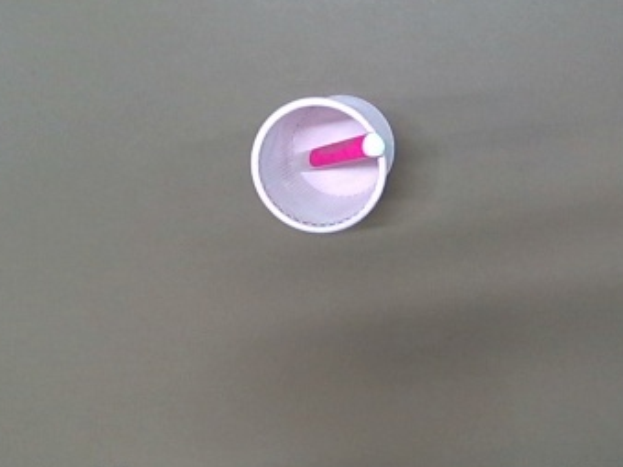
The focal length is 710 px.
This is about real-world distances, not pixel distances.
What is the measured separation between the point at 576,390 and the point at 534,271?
109 mm

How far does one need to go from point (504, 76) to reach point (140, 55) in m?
0.285

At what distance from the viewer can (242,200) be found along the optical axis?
58.6cm

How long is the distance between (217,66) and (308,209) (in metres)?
0.141

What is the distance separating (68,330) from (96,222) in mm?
103

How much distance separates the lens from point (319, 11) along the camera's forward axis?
537 millimetres

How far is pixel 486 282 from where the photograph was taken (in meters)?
0.562

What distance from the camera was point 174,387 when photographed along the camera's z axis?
2.098 feet

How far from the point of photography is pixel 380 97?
544 mm

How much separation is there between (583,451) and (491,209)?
8.78 inches

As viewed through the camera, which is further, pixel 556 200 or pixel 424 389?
pixel 424 389

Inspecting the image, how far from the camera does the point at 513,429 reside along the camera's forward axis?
58.7 cm

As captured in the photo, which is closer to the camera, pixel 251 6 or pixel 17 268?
pixel 251 6

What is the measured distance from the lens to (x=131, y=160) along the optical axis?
59.7 cm

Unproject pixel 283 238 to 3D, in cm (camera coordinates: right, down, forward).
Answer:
(-2.2, 0.4, 58.7)

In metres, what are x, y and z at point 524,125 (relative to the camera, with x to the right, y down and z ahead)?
(0.163, -0.083, 0.526)

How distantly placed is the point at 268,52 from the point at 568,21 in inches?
8.98

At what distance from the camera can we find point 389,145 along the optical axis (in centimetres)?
52.8

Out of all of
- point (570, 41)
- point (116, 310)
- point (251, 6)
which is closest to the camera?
point (570, 41)

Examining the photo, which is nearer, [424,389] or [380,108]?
[380,108]

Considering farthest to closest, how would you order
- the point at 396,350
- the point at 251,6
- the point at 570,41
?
the point at 396,350 → the point at 251,6 → the point at 570,41

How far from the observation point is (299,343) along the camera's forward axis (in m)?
0.606

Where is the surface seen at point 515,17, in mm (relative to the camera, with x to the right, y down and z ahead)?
(151, -160, 509)
